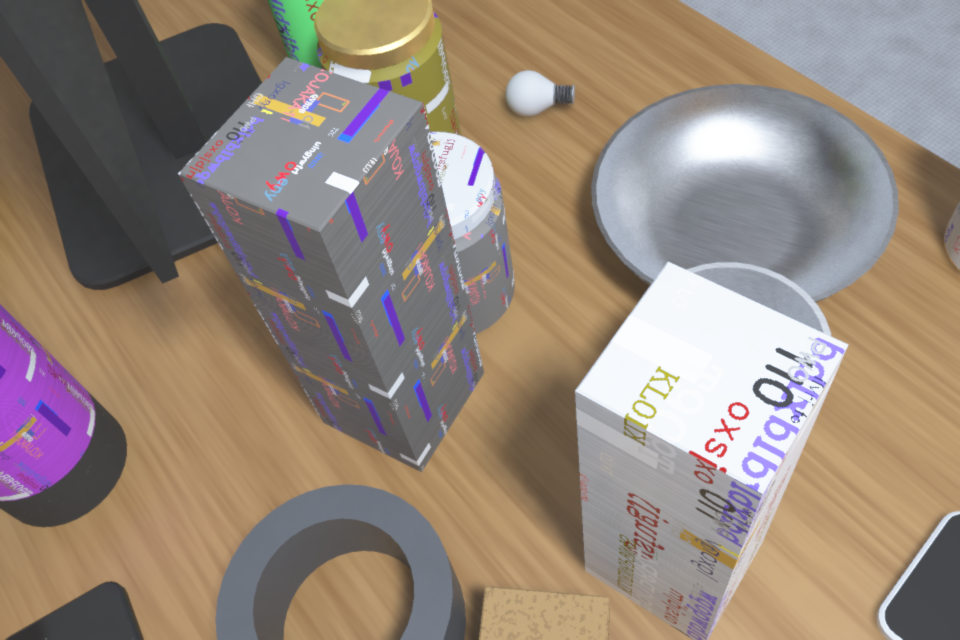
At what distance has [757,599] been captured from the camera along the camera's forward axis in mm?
440

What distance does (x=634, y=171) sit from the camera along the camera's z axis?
57.3cm

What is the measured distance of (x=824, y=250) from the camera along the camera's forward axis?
535 mm

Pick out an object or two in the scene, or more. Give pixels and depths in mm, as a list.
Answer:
- bowl (746, 187): 574 mm
- monitor (100, 135): 368 mm

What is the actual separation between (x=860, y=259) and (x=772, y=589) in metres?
0.193

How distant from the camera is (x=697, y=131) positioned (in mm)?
585

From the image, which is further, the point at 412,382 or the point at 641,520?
the point at 412,382

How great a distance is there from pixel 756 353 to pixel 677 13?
17.94 inches

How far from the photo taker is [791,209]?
56.0cm

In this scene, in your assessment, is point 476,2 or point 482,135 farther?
point 476,2

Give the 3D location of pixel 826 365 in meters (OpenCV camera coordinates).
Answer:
(0.112, 0.015, 0.290)

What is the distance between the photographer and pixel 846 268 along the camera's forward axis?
51.1cm

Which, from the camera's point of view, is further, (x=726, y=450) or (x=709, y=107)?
(x=709, y=107)

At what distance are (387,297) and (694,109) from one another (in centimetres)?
29.5

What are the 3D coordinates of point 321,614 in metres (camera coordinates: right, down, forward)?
(-0.081, 0.151, 0.460)

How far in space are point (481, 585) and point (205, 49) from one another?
1.561 ft

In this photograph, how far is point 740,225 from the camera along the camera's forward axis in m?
0.558

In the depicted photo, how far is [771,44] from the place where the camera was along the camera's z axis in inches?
76.60
